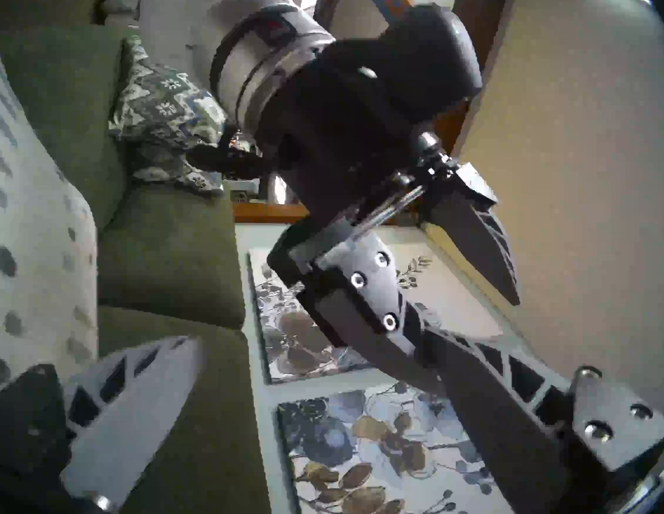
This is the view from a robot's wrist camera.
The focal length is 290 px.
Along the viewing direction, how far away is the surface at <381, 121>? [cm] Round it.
11 centimeters

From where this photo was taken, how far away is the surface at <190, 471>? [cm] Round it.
43 centimeters

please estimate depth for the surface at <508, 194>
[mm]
1623 millimeters

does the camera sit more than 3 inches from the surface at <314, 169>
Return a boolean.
True

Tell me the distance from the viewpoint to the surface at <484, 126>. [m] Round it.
1.75 meters

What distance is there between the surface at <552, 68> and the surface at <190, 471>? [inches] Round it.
85 inches

